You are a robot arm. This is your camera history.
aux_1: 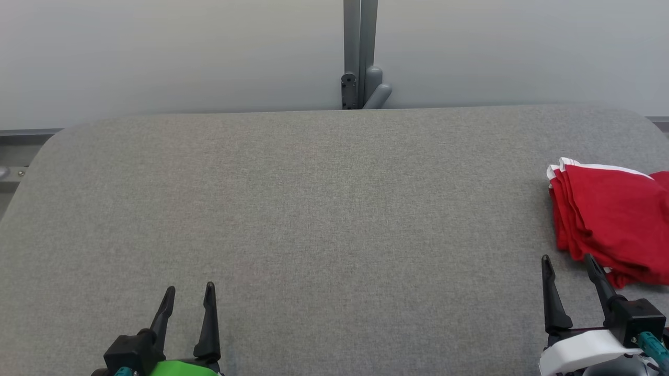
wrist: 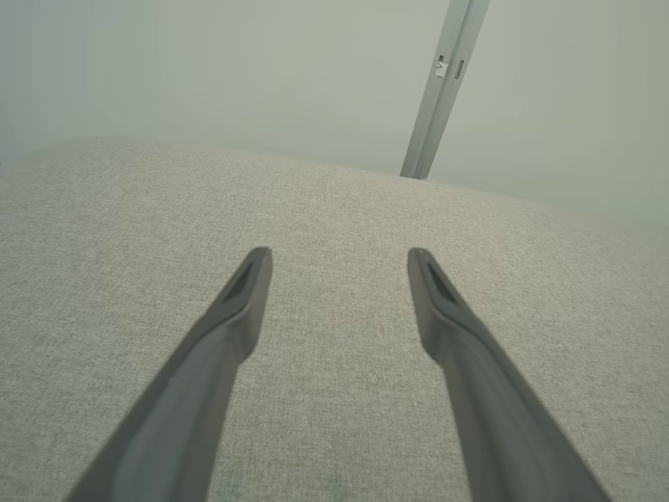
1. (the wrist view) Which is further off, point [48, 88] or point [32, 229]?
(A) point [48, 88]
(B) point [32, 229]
A
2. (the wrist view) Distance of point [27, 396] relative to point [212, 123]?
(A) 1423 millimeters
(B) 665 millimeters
B
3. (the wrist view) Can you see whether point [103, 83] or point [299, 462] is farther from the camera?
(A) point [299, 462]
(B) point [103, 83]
B
